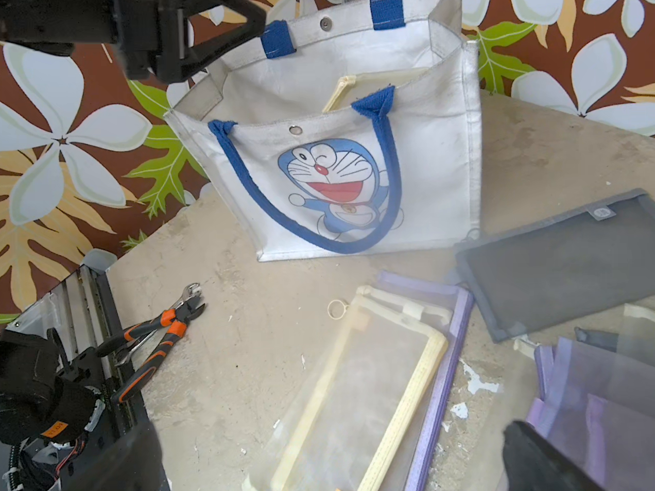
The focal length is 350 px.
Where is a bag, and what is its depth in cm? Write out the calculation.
Location: (360, 178)
Edge pixels: (204, 170), (479, 102)
Size in the image = √((479 − 204)² + (170 − 102)²) = 283 px
Physical size ≈ 29.6 cm
Distance from the camera = focal length × physical size ÷ size in the image = 350 × 29.6 ÷ 283 = 36.6 cm
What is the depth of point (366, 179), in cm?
37.8
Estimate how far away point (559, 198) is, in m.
0.441
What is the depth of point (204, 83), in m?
0.395
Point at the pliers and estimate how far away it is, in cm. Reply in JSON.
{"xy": [185, 311], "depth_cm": 50.3}
